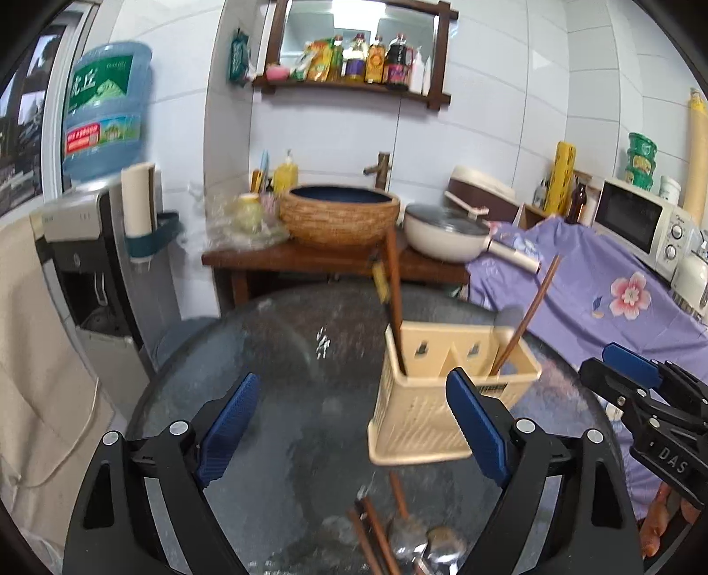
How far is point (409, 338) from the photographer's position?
25.3 cm

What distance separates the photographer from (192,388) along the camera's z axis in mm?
324

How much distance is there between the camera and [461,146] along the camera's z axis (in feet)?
3.175

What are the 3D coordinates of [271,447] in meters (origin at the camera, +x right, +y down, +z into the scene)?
(-0.097, 0.176, 0.275)

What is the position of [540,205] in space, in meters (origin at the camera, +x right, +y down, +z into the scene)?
(0.899, -0.450, 1.031)

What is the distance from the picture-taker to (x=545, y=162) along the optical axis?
973 mm

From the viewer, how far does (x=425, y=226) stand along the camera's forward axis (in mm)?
734

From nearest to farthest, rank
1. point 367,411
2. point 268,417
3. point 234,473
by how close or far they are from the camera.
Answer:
point 234,473
point 268,417
point 367,411

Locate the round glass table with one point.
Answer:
(266, 354)

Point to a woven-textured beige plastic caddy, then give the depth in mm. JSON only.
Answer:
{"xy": [425, 412], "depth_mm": 212}

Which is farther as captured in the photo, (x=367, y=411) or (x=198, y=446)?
(x=367, y=411)

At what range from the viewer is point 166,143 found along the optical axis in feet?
1.821

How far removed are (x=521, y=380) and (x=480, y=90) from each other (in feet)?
4.001

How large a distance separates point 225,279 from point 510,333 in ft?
2.858

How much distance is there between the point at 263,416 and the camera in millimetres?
311

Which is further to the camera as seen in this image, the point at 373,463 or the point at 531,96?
the point at 531,96

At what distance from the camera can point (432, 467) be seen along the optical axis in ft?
0.882

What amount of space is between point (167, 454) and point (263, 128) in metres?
1.160

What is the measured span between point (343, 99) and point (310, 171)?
0.336 m
